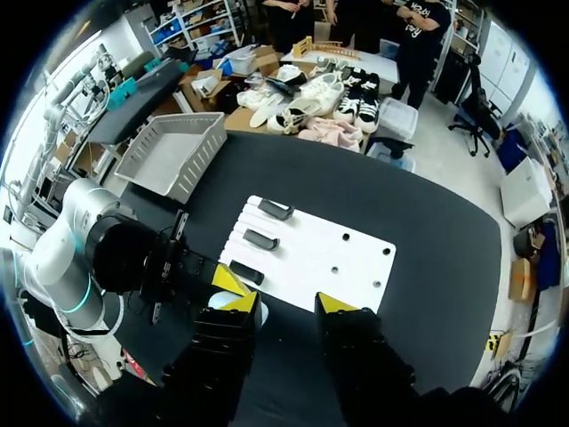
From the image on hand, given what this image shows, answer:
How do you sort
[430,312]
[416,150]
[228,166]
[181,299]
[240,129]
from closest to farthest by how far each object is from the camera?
[181,299], [430,312], [228,166], [240,129], [416,150]

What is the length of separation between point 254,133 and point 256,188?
0.174 meters

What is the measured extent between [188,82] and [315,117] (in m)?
1.047

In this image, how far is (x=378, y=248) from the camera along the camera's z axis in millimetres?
307

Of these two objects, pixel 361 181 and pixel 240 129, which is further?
pixel 240 129

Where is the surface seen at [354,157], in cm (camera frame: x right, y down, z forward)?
(14.8, -14.7, 38.6)

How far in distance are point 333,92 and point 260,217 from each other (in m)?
0.776

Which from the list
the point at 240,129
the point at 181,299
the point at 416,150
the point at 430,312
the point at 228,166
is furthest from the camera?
the point at 416,150

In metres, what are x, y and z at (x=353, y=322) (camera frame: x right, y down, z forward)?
(0.033, 0.050, 0.081)

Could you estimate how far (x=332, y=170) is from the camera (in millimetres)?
380

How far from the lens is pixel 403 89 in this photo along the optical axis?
3.915 ft

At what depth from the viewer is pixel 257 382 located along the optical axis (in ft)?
0.824

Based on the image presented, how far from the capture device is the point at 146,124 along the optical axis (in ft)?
2.774

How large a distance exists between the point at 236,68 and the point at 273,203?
1897 millimetres

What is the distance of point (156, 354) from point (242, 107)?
1.112 meters

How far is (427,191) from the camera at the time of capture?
0.340 metres

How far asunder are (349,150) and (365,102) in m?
0.516

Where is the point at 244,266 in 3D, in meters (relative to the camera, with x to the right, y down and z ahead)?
(-0.072, 0.071, 0.297)

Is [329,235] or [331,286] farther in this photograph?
[329,235]

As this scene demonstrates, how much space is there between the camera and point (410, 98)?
45.28 inches

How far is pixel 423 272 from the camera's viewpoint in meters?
0.285

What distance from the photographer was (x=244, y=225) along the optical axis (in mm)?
349

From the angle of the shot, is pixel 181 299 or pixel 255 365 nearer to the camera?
pixel 181 299
